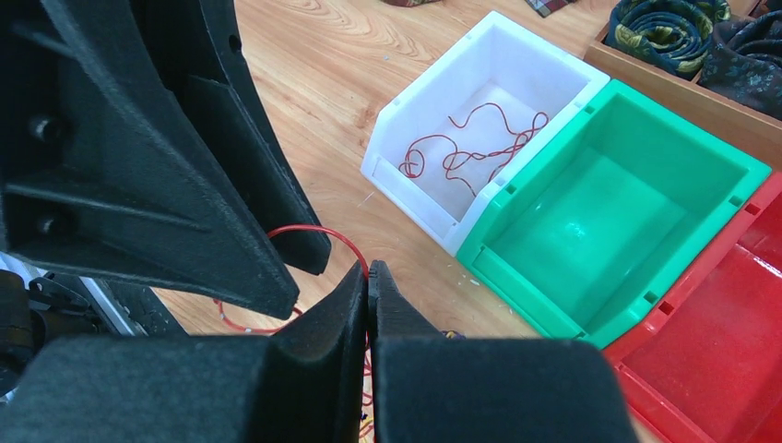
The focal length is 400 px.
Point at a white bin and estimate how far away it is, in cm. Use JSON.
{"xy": [503, 68], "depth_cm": 38.1}
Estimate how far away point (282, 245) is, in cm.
14.5
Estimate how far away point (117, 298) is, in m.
0.432
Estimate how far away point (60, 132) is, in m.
0.103
